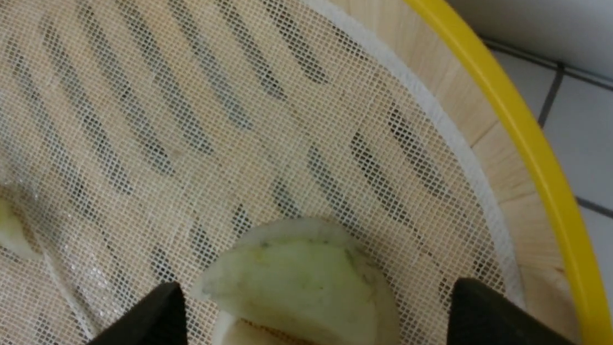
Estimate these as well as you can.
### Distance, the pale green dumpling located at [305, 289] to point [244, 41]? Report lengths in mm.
The distance is about 74 millimetres.

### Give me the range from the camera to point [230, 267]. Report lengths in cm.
13.2 centimetres from the camera.

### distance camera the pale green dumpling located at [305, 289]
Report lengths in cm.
Depth: 12.6 centimetres.

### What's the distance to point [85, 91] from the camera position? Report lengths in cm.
I'd say 15.3 centimetres.

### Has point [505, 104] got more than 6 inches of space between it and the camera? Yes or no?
no

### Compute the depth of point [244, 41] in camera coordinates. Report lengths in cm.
Around 14.9 centimetres.

